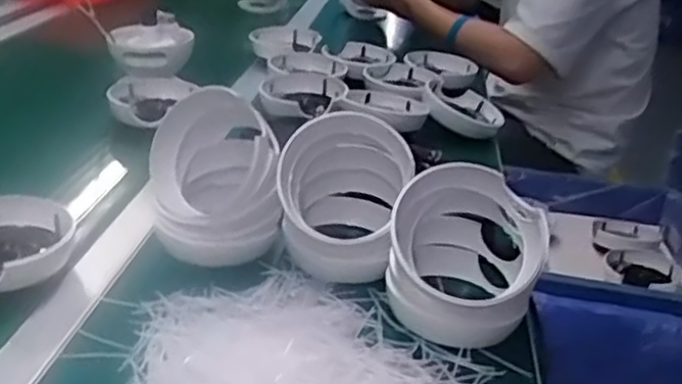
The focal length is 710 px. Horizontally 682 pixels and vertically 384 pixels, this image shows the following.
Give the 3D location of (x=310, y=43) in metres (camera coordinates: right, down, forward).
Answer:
(-0.050, -0.248, 1.190)

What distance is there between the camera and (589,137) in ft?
4.137

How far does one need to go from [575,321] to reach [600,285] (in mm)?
58

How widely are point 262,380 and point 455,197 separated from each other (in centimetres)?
22.3

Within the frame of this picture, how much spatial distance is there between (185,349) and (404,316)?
0.571 feet

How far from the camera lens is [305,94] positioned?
0.996 meters

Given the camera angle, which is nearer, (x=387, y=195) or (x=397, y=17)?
(x=387, y=195)

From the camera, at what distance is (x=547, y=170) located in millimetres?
1250

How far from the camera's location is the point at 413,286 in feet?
1.771

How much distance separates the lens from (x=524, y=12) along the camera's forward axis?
116.8cm

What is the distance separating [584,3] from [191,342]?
33.06 inches

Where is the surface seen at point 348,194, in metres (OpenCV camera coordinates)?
(0.008, 0.003, 0.700)

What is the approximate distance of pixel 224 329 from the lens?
54.8cm

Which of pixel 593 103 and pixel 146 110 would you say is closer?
pixel 146 110

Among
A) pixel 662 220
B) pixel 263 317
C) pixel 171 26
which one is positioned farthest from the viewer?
pixel 662 220

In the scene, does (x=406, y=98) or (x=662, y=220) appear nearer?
(x=406, y=98)

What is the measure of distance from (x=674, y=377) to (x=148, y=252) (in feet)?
2.214

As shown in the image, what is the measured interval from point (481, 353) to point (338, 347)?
0.112 metres

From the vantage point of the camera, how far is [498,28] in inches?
47.95

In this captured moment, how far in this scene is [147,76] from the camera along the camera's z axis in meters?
0.967

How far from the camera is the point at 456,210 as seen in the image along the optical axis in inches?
24.38

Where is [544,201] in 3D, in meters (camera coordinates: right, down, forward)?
(0.357, 0.017, 1.250)

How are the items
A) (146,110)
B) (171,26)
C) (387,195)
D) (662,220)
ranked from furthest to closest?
(662,220), (171,26), (146,110), (387,195)
